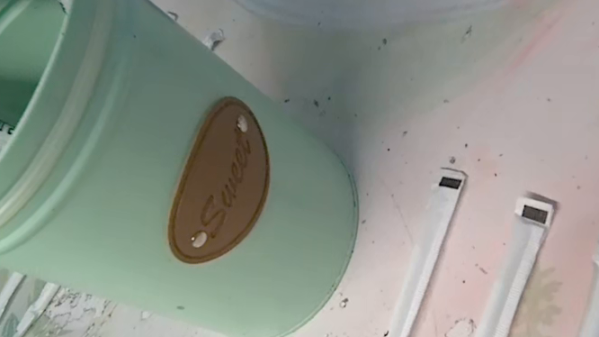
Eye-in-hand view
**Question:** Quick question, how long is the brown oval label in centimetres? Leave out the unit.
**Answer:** 6

